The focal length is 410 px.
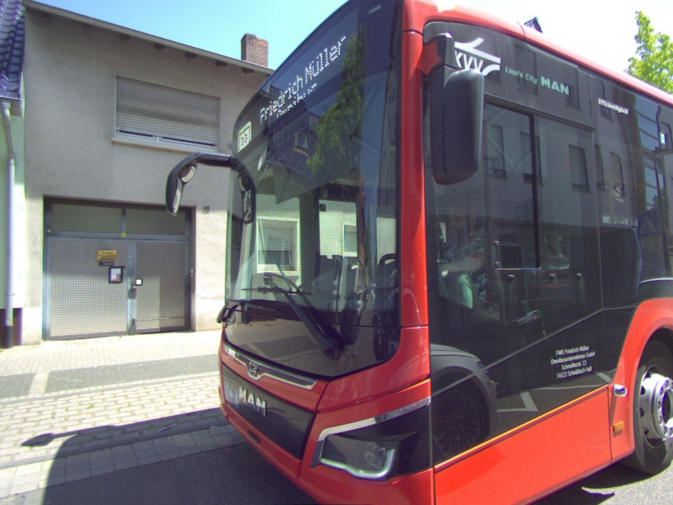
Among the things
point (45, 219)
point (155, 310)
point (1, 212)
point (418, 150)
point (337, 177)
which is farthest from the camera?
point (155, 310)

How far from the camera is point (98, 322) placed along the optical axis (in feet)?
27.9

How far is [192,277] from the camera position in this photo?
9223 millimetres

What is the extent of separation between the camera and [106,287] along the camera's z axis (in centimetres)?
859

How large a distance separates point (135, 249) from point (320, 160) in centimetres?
722

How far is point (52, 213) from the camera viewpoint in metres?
8.07

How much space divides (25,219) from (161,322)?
3254 mm

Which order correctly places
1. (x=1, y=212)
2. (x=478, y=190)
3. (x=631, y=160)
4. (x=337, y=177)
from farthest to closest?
1. (x=1, y=212)
2. (x=631, y=160)
3. (x=337, y=177)
4. (x=478, y=190)

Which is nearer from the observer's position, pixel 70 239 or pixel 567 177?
pixel 567 177

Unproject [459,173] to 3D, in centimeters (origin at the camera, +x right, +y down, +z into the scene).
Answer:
(62, -38, 211)

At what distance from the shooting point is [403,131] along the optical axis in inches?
95.1

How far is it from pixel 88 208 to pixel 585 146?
8812 millimetres

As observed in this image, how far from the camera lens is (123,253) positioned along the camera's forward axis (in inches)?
346

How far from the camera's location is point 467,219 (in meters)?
2.07

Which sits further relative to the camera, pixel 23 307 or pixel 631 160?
pixel 23 307

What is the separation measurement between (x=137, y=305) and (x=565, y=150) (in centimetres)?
871

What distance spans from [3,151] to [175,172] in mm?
3023

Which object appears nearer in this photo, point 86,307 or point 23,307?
point 23,307

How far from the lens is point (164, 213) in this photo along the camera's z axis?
932 cm

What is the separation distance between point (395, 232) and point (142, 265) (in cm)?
652

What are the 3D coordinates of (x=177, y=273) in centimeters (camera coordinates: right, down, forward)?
(-366, 47, 941)

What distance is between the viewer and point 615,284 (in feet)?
11.8

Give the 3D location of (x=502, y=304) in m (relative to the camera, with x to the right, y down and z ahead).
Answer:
(1.00, 0.30, 2.53)
